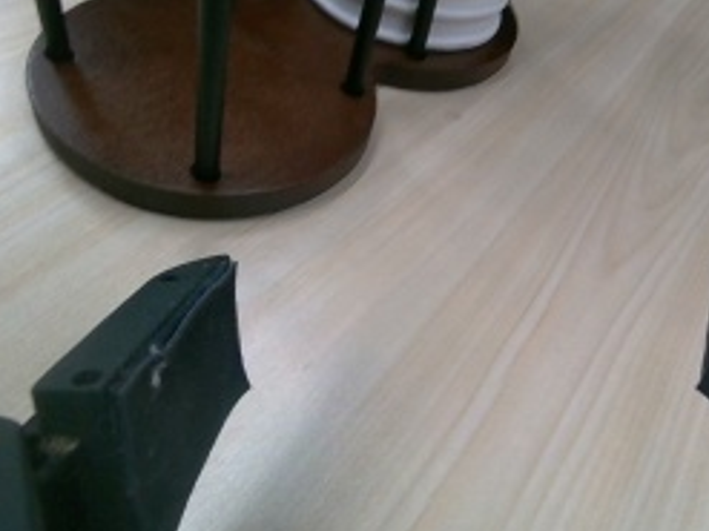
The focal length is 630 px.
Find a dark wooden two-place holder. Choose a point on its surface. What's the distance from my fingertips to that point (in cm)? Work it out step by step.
Where the fingertips would meet: pixel (466, 291), depth ≈ 11.4 cm
Dark wooden two-place holder: pixel (205, 84), depth ≈ 14.7 cm
Forward = object depth - fingertip depth = 14.7 - 11.4 = 3.3 cm
Right of the fingertips ≈ -5.9 cm
Down from the fingertips ≈ -4.6 cm
Distance = sqrt(forward^2 + right^2 + down^2) = sqrt(3.3^2 + (-5.9)^2 + (-4.6)^2) = 8.2 cm
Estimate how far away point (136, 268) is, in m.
0.165
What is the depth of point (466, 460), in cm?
15.8
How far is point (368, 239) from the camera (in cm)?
19.3
